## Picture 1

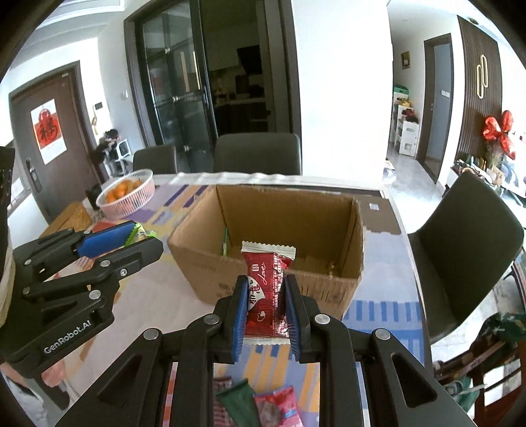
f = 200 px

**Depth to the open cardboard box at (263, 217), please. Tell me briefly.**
Approximately 0.338 meters.

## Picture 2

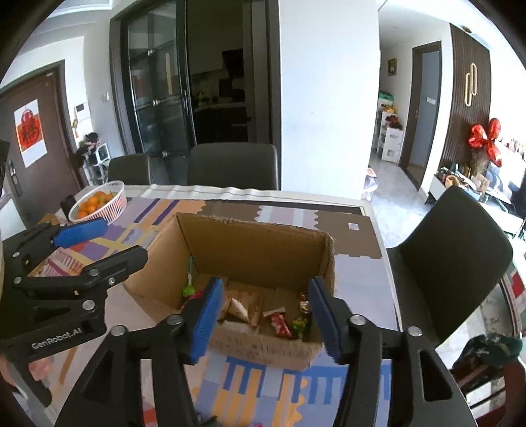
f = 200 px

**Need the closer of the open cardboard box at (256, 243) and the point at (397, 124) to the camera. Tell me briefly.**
The open cardboard box at (256, 243), by the look of it.

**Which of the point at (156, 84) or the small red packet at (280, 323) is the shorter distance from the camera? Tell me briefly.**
It looks like the small red packet at (280, 323) is nearer.

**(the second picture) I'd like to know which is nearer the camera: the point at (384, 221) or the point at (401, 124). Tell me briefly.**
The closer one is the point at (384, 221).

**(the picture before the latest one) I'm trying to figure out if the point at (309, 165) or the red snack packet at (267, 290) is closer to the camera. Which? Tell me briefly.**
That would be the red snack packet at (267, 290).

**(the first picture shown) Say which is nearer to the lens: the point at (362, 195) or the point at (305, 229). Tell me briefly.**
The point at (305, 229) is nearer.

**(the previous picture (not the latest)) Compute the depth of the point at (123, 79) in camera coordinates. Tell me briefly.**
Close to 1.204 meters.

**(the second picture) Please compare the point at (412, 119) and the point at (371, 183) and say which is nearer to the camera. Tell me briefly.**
The point at (371, 183), it seems.

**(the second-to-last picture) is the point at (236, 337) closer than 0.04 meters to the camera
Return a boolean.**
false

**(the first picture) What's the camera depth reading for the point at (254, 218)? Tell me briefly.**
It's roughly 0.345 meters from the lens.

